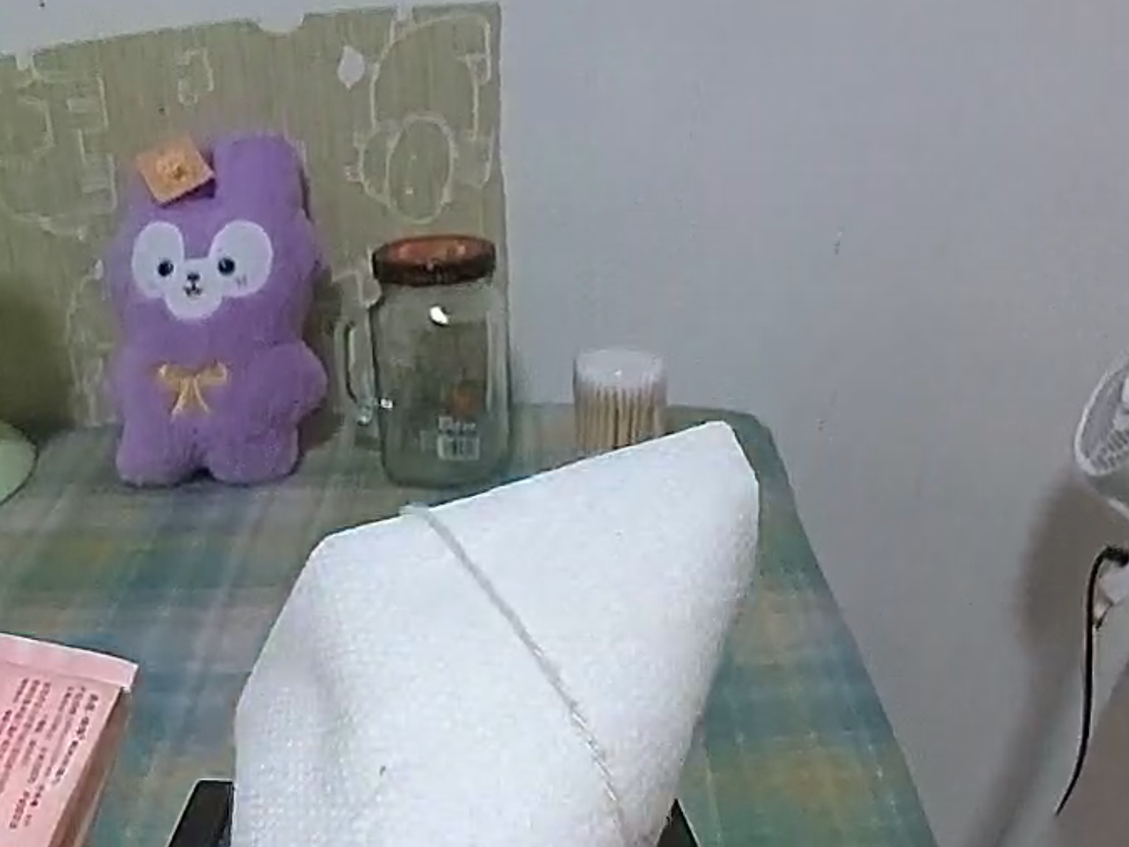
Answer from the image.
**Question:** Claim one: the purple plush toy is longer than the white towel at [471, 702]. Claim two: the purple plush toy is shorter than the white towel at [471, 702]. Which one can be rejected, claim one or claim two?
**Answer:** Claim two

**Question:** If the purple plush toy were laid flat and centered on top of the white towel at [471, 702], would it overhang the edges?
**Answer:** Yes

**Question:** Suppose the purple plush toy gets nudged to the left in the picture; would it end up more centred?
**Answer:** No

